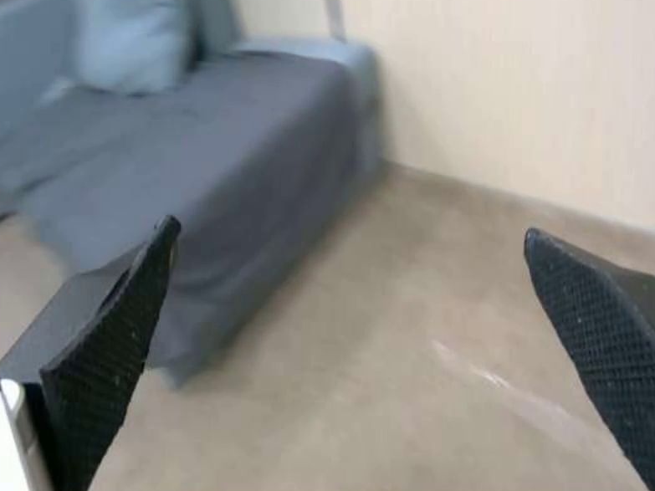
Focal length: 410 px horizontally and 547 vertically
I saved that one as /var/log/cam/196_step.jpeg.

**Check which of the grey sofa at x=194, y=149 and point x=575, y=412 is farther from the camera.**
grey sofa at x=194, y=149

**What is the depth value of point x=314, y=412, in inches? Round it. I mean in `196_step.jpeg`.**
30

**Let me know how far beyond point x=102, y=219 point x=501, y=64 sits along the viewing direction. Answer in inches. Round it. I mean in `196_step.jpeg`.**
5

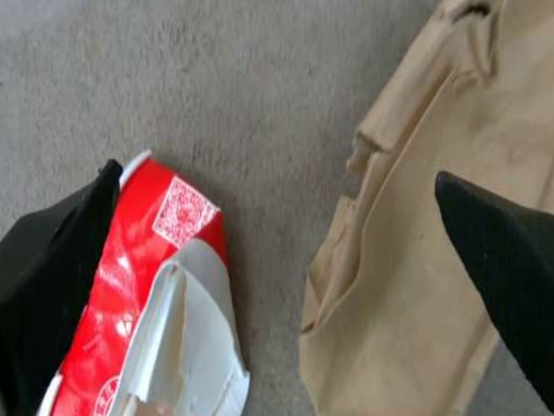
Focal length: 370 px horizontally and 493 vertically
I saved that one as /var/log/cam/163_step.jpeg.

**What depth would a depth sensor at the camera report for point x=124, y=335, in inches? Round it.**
8

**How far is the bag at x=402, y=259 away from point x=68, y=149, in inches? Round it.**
9

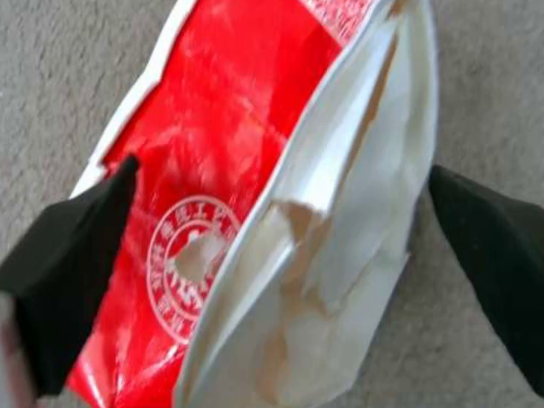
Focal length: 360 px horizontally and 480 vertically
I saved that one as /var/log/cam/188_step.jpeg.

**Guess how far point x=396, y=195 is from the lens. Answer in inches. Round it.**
4

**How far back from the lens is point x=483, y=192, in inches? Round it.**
4

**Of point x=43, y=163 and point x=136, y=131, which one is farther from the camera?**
point x=43, y=163

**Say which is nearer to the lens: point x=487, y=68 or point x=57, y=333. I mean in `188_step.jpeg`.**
point x=57, y=333

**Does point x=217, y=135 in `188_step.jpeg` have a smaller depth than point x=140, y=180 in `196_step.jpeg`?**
yes

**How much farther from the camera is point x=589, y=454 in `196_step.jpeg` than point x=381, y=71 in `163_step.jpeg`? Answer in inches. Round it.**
15

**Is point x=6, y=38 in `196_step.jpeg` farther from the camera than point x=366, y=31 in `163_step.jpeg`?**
yes

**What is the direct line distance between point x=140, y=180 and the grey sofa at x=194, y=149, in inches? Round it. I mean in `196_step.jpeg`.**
5

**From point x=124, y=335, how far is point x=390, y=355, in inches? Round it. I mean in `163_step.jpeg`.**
6

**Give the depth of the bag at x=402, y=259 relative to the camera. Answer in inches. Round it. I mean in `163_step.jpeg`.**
7

